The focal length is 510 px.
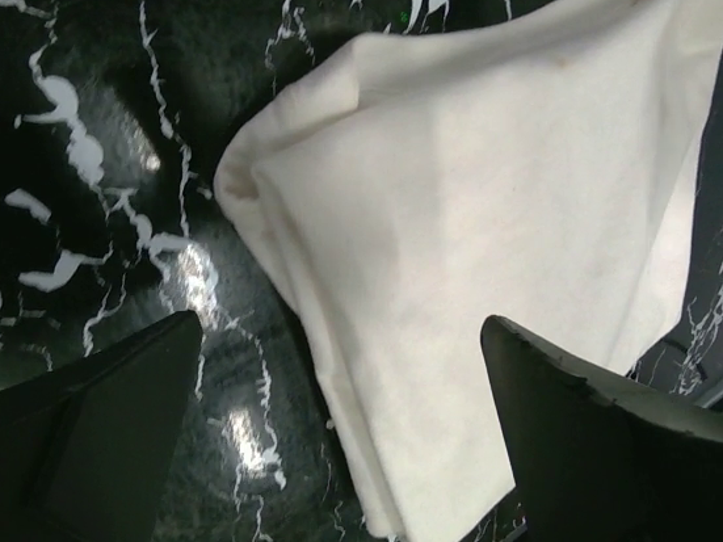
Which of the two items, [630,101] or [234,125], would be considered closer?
[234,125]

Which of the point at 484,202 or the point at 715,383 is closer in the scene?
the point at 484,202

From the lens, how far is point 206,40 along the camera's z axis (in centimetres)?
14.2

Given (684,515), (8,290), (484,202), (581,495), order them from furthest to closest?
(484,202) → (8,290) → (581,495) → (684,515)

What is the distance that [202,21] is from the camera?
14.0 centimetres

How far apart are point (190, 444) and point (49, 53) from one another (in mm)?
138

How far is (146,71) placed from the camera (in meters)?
0.137

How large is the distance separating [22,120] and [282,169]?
0.218 ft

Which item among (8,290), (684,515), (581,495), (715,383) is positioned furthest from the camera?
(715,383)

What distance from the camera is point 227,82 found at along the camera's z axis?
150 mm

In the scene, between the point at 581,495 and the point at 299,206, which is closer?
the point at 581,495

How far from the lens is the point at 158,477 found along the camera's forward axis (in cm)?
11.7

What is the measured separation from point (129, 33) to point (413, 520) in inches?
8.39

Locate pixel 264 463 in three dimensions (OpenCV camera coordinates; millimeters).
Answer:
(-41, 82, 217)

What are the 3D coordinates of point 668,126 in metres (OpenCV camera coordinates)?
(0.147, -0.069, 0.247)

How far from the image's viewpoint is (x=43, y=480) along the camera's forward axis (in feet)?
0.240

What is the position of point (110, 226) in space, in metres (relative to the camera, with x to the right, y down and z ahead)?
(-0.073, -0.013, 0.147)

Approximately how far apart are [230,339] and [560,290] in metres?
0.147

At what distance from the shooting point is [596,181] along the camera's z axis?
8.79 inches

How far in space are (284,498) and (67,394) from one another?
169 millimetres

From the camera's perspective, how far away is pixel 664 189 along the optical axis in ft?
0.856

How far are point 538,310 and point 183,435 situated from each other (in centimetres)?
15.6

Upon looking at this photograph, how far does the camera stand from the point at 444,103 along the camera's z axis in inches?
6.63
